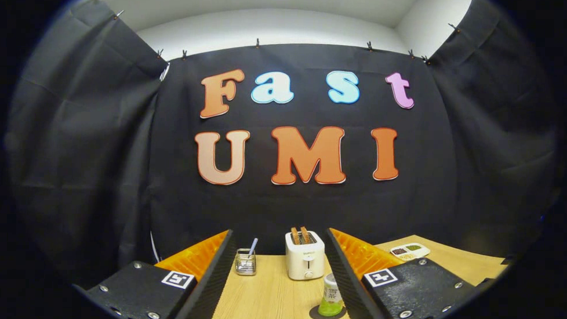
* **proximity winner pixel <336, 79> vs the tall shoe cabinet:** Can't see any tall shoe cabinet.
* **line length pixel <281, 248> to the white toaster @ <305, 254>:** 0.35 m.
